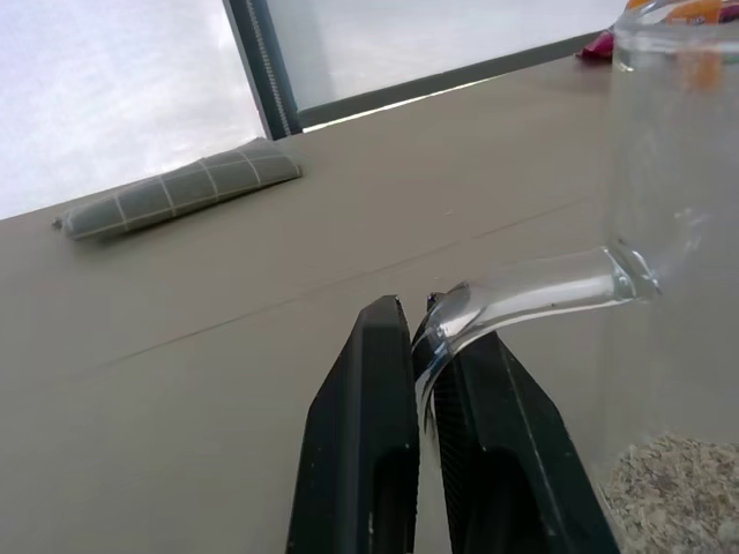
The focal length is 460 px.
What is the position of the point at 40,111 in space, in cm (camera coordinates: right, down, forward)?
(-46.7, -23.9, 63.7)

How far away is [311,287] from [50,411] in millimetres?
141

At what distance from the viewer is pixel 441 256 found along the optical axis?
26.4 centimetres

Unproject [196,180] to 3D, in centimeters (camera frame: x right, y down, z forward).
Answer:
(-15.0, -8.5, 39.1)

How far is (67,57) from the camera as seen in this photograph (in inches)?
24.57

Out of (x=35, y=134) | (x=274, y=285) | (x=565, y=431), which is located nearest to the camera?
(x=565, y=431)

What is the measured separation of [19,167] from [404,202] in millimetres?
625

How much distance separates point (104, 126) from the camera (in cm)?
66.6

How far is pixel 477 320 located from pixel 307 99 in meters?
0.733

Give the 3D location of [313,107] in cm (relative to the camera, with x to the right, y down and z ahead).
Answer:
(-9.4, -27.7, 73.4)

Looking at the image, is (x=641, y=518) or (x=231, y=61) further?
(x=231, y=61)

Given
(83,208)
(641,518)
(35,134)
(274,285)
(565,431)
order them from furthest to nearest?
(35,134) > (83,208) > (274,285) > (641,518) > (565,431)

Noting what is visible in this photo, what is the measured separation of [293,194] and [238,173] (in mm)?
51

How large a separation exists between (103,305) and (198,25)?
1.757 feet

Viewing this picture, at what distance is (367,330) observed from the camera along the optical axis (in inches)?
2.93

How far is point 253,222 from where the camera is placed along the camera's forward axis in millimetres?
376

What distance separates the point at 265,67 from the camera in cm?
69.8

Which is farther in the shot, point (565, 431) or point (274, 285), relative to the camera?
point (274, 285)

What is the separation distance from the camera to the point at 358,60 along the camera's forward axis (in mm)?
733

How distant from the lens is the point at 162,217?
377 mm

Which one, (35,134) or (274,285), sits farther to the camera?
(35,134)

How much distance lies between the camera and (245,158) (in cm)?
41.3

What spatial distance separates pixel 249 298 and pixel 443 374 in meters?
0.212
